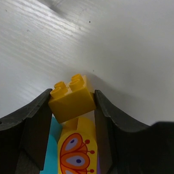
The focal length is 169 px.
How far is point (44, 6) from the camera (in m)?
0.163
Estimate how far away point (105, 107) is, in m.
0.099
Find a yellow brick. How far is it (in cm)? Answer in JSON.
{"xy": [70, 98], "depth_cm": 11.5}
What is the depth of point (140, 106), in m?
0.175
